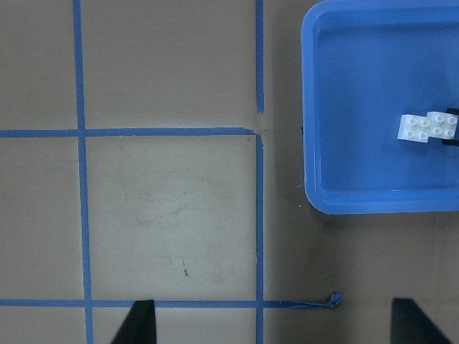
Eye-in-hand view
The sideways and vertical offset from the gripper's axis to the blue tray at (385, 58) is 7 inches to the right and 6 inches up.
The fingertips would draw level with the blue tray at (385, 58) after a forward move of 14 inches.
